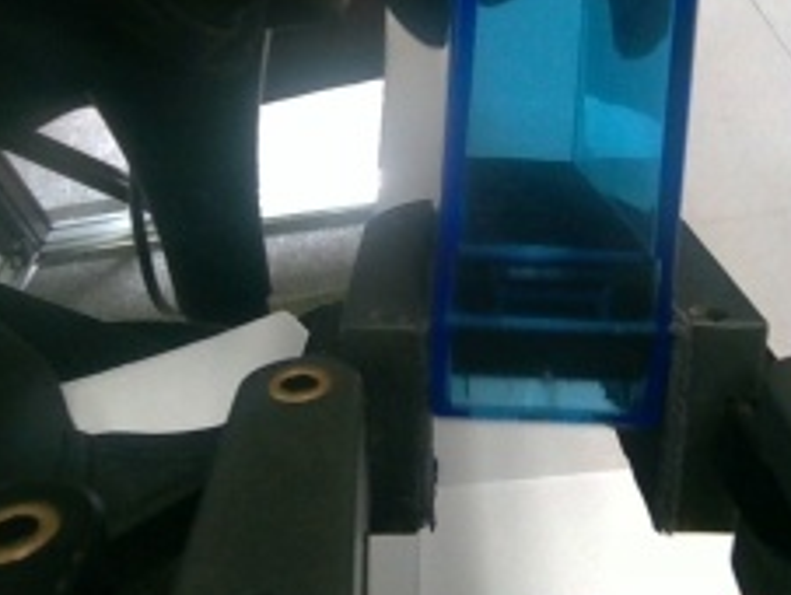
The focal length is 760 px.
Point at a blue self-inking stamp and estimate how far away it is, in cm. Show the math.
Position in the image: (607, 78)
Opposite edges: (449, 100), (683, 115)
Span in the image = sqrt((683 - 449)^2 + (115 - 100)^2) = 234 px
Physical span: about 2.2 cm
Distance = focal length * physical span / span in the image = 760 * 2.2 / 234 = 7.1 cm
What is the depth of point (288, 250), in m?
1.309
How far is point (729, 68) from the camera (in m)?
0.358
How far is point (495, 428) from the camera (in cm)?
23.9
